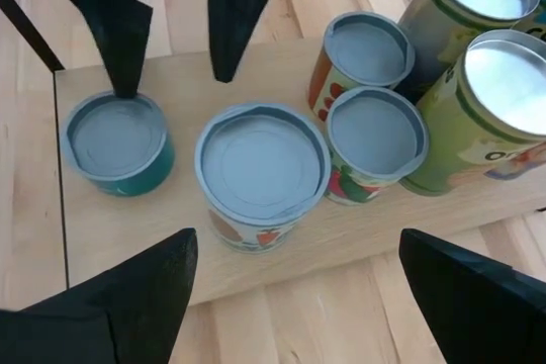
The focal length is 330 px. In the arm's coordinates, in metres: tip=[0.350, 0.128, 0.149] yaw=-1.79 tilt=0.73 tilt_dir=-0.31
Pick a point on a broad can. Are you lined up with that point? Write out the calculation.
Broad can: at (258, 173)
Where the gripper would land if lowered straight down: (273, 275)
Offset right in the image ≈ -0.014 m
Offset up in the image ≈ 0.039 m
Image right, in the arm's axes = (cos(yaw), sin(yaw)) = (cos(-1.79), sin(-1.79)) = (-0.217, -0.976)
Image up, in the arm's axes = (-sin(yaw), cos(yaw)) = (0.976, -0.217)
Move = offset right × image right + offset up × image up = -0.014 × (-0.217, -0.976) + 0.039 × (0.976, -0.217) = (0.041, 0.005) m
Goal = tip + move = (0.350, 0.128) + (0.041, 0.005) = (0.391, 0.133) m
Distance to move = √(0.041² + 0.005²) = 0.041 m
Lined up (within 0.02 m)? 0.041 ≥ 0.02, so no
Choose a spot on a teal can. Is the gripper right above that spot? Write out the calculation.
Teal can: at (117, 144)
Where the gripper would land if lowered straight down: (273, 275)
Offset right in the image ≈ -0.101 m
Offset up in the image ≈ 0.075 m
Image right, in the arm's axes = (cos(yaw), sin(yaw)) = (cos(-1.79), sin(-1.79)) = (-0.217, -0.976)
Image up, in the arm's axes = (-sin(yaw), cos(yaw)) = (0.976, -0.217)
Move = offset right × image right + offset up × image up = -0.101 × (-0.217, -0.976) + 0.075 × (0.976, -0.217) = (0.095, 0.082) m
Goal = tip + move = (0.350, 0.128) + (0.095, 0.082) = (0.445, 0.210) m
Distance to move = √(0.095² + 0.082²) = 0.125 m
Lined up (within 0.02 m)? 0.125 ≥ 0.02, so no
